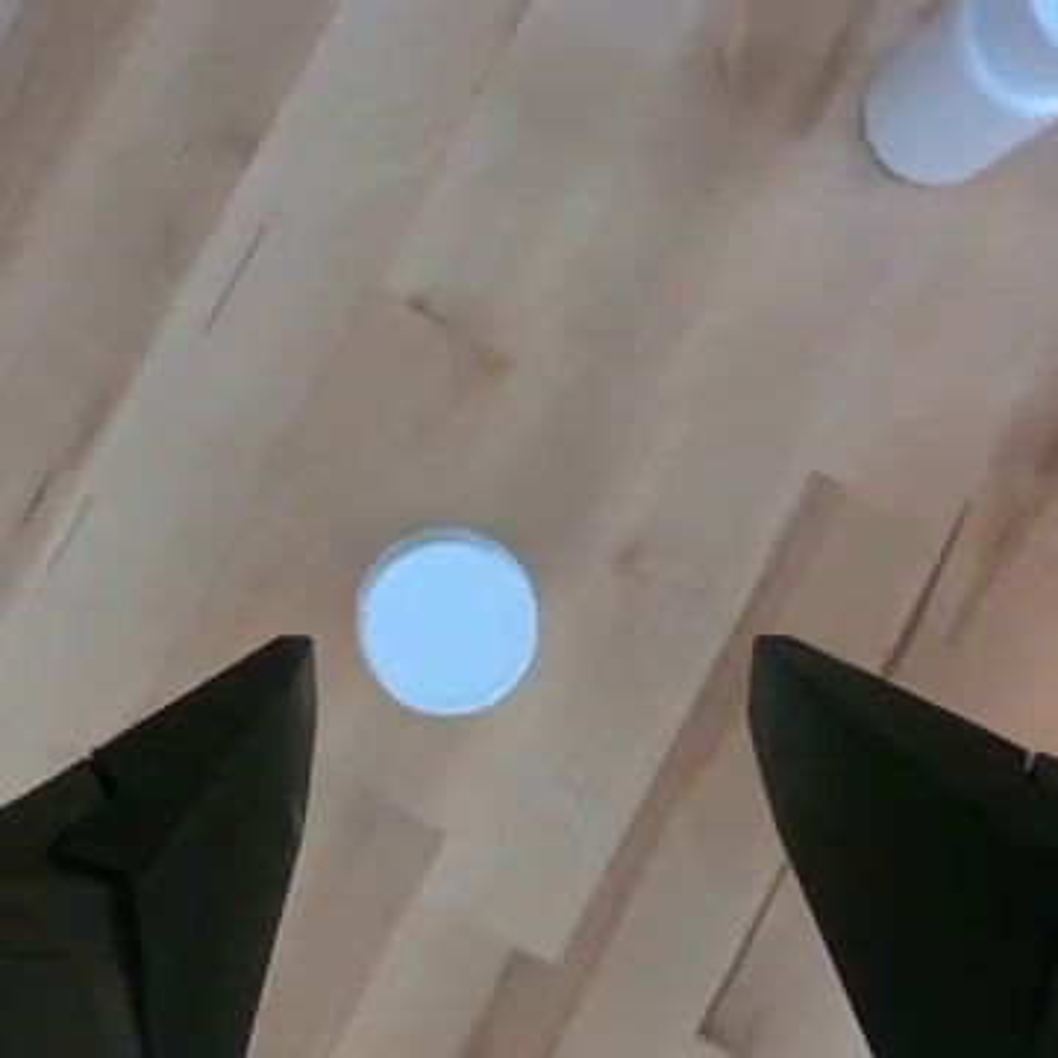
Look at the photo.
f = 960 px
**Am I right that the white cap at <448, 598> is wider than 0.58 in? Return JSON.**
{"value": true}

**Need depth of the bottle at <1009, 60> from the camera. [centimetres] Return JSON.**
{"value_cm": 21.1}

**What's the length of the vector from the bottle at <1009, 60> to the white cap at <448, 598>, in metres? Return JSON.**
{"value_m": 0.173}

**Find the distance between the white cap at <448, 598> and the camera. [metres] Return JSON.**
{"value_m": 0.195}

